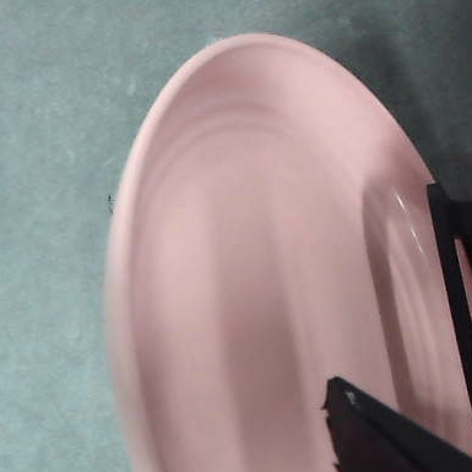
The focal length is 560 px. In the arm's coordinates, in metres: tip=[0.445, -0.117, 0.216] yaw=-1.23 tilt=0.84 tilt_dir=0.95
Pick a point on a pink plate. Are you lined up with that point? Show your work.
Pink plate: at (275, 266)
Spot straight below the gripper: (274, 409)
Error right in the picture ≈ 0.001 m
Error up in the picture ≈ 0.050 m
Picture right, in the arm's axes = (cos(yaw), sin(yaw)) = (cos(-1.23), sin(-1.23)) = (0.334, -0.942)
Picture up, in the arm's axes = (-sin(yaw), cos(yaw)) = (0.942, 0.334)
Move = error right × picture right + error up × picture up = 0.001 × (0.334, -0.942) + 0.050 × (0.942, 0.334) = (0.047, 0.016) m
Goal = tip + move = (0.445, -0.117) + (0.047, 0.016) = (0.492, -0.101) m
Distance to move = √(0.047² + 0.016²) = 0.050 m
Lined up (within 0.02 m)? 0.050 ≥ 0.02, so no
